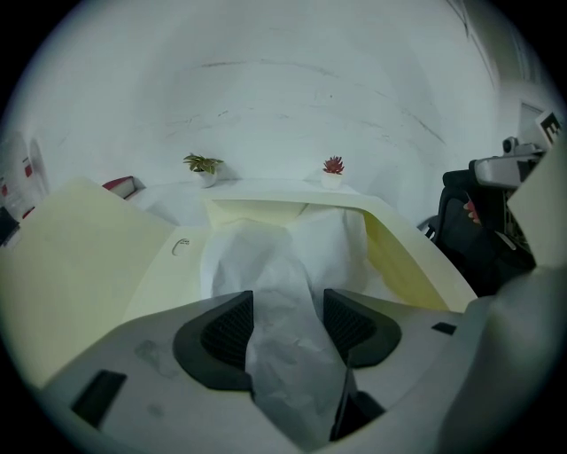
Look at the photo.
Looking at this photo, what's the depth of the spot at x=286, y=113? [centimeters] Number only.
27

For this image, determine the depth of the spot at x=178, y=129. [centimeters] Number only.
24

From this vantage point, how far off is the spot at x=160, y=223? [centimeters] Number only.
15

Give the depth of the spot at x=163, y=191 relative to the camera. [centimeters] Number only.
27

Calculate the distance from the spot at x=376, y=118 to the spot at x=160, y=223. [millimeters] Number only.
585

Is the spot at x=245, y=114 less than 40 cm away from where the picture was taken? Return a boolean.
True

